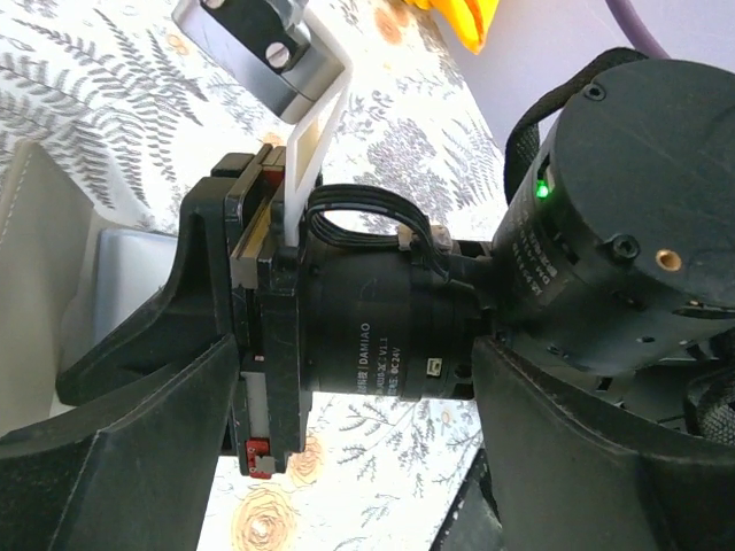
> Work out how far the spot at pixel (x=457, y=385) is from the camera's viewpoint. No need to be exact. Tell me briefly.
In camera coordinates, the spot at pixel (x=457, y=385) has a depth of 6 in.
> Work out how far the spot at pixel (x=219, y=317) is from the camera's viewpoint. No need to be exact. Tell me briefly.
In camera coordinates, the spot at pixel (x=219, y=317) has a depth of 6 in.
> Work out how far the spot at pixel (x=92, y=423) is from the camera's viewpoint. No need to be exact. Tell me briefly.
In camera coordinates, the spot at pixel (x=92, y=423) has a depth of 3 in.
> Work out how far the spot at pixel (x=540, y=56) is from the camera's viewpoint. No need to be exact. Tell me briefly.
In camera coordinates, the spot at pixel (x=540, y=56) has a depth of 23 in.
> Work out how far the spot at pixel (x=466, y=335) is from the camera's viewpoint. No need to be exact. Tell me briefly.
In camera coordinates, the spot at pixel (x=466, y=335) has a depth of 6 in.
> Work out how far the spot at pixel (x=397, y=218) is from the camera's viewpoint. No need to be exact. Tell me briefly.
In camera coordinates, the spot at pixel (x=397, y=218) has a depth of 6 in.
